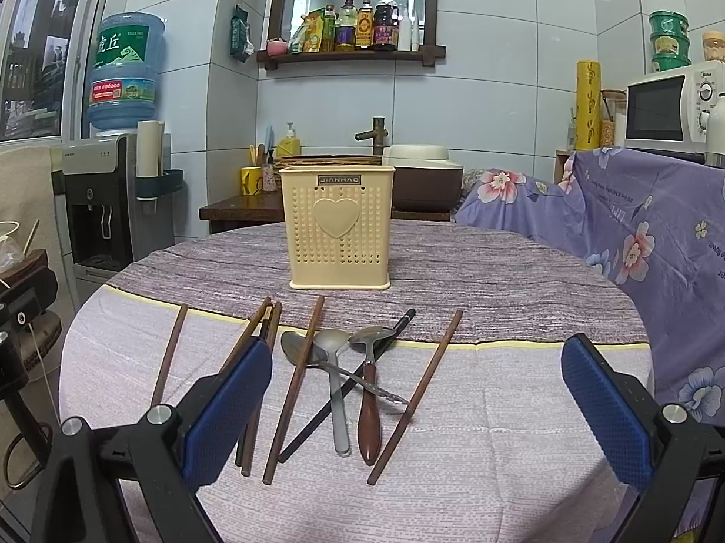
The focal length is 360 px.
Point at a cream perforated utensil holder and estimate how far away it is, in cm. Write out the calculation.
Position in the image: (339, 227)
Edges: (286, 227), (389, 227)
Span in the image = 389 - 286 = 103 px
Actual span ≈ 13.2 cm
Depth = focal length * actual span / span in the image = 360 * 13.2 / 103 = 46.1 cm
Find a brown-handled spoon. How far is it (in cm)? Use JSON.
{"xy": [367, 405], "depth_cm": 23.5}
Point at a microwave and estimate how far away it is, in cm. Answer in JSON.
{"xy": [671, 106], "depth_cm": 78.5}
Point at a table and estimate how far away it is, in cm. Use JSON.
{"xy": [474, 473], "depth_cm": 18.4}
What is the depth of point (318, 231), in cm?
44.4
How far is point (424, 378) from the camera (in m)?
0.287
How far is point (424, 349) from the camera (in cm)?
33.2
